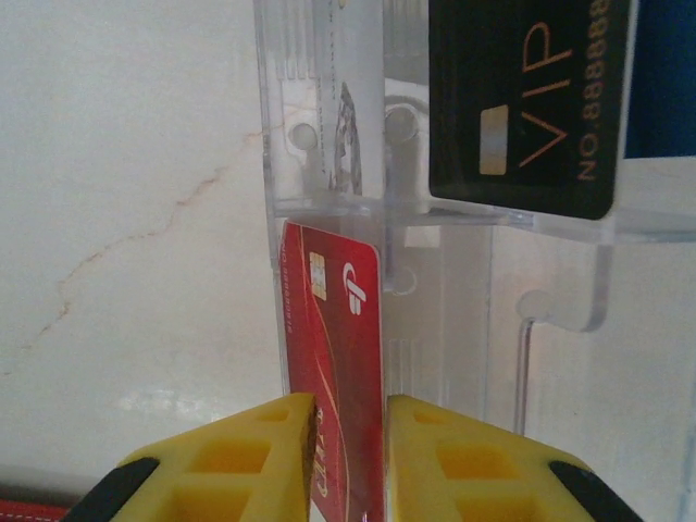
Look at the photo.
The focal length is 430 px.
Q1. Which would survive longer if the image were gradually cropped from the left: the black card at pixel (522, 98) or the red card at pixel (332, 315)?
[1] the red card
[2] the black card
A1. 2

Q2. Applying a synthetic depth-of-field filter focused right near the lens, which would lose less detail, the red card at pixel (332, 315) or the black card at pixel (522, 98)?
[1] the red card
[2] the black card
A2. 2

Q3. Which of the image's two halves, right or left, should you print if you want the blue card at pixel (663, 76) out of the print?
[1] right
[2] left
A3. 2

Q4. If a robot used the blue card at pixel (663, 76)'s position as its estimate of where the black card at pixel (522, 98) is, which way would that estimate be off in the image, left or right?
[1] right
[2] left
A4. 1

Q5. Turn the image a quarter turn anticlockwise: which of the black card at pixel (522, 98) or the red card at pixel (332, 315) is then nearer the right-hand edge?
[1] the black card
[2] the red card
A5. 2

